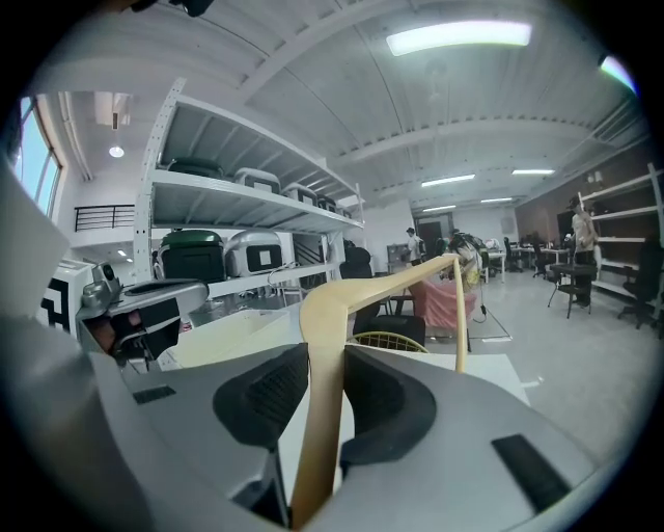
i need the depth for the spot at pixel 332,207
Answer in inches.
Estimated at 59.2 inches.
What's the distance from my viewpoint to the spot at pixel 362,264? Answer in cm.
Estimated at 137.7 centimeters.
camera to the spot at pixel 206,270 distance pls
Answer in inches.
That's 23.1 inches.
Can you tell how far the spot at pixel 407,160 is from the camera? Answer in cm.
It's roughly 259.4 centimeters from the lens.
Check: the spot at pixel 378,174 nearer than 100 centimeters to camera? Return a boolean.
False
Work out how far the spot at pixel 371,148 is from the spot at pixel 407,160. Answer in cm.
Estimated: 100.4 centimeters.
